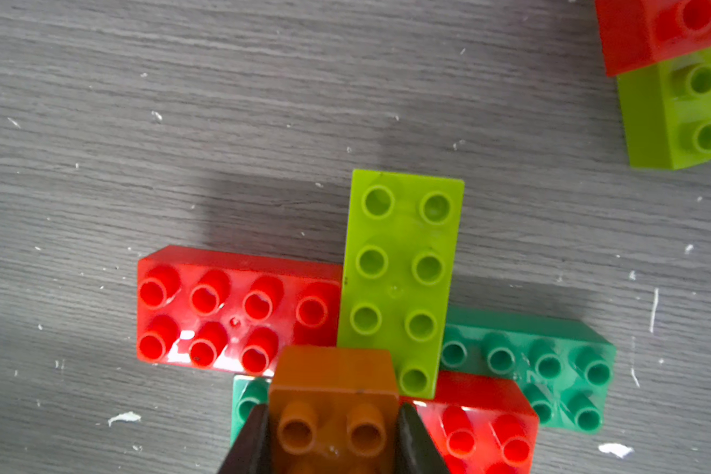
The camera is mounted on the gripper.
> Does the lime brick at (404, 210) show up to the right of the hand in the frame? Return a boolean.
True
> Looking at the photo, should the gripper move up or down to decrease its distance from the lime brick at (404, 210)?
Up.
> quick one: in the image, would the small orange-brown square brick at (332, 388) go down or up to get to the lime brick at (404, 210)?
Up.
